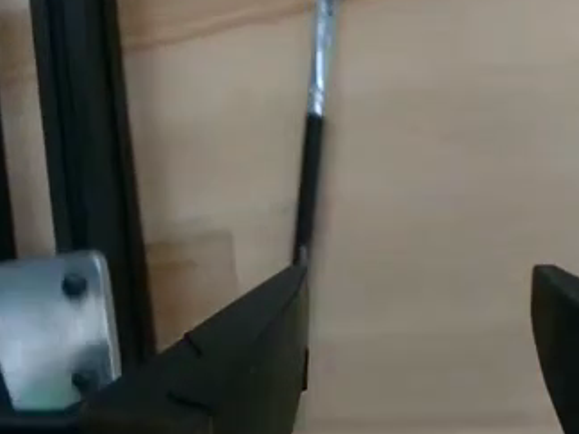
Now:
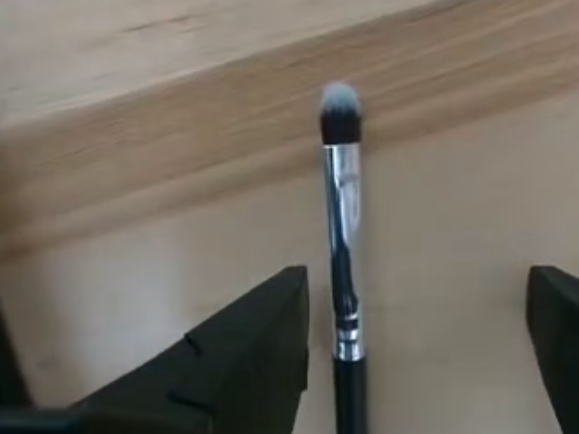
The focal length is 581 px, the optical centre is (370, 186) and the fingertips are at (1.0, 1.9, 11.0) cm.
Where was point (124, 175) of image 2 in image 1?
[210, 7]
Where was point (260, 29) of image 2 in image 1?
out of view
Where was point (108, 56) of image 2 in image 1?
out of view
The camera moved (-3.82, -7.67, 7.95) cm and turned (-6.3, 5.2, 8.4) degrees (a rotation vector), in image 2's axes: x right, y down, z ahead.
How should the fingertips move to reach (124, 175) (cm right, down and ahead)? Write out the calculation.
Same point in image 1: (210, 7)
Lens distortion: small
Corrected for the turn = (210, 7) rotated by (6.3, -5.2, -8.4) degrees = (113, -41)
Disparity in y = -41 - 175 = -216 px
Pixels from centre = -41 - 186 = -227 px
Depth = (focal length * move down - pixels from centre * move ahead) / disparity = (581 * (-7.67) - (-227) * 7.95) / (-216) = (-4456.27 - (-1804.65)) / (-216) = -2651.62 / (-216) = 12.3 cm
Right of the camera = (x - centre x) * depth / focal length = (124 - 370) * 12.3 / 581 = -5.2 cm
Down from the camera = (y - centre y) * depth / focal length = (175 - 186) * 12.3 / 581 = -0.2 cm
From the fingertips = (right, down, depth) - fingertips = (-5.2, -0.2, 12.3) - (1.0, 1.9, 11.0) = (-6.2, -2.1, 1.3) cm
Is that point where the fingertips would close? no
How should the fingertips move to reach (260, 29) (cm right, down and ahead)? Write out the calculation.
Same point in image 1: out of view, so can't triangulate
Estimated depth ~ 11.5 cm
Right of the camera = (x - centre x) * depth / focal length = (260 - 370) * 11.5 / 581 = -2.2 cm
Down from the camera = (y - centre y) * depth / focal length = (29 - 186) * 11.5 / 581 = -3.1 cm
From the fingertips = (right, down, depth) - fingertips = (-2.2, -3.1, 11.5) - (1.0, 1.9, 11.0) = (-3.2, -5.0, 0.5) cm
Is that point where the fingertips would close? no
